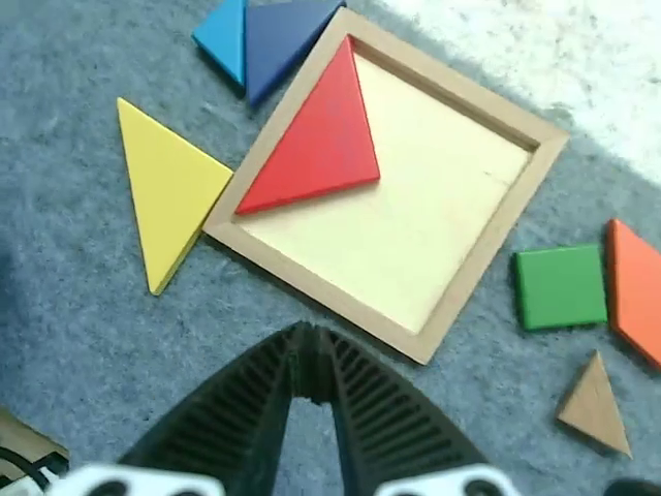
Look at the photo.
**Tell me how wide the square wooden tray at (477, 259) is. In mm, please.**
Around 123 mm, I'd say.

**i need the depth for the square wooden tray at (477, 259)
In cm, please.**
21.2 cm or so.

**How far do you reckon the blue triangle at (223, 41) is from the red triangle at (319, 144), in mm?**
Around 67 mm.

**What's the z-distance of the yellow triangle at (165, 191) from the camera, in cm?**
Maybe 22.4 cm.

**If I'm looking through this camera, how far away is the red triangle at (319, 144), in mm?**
The depth is 221 mm.

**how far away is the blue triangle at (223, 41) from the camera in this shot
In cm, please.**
Somewhere near 22.3 cm.

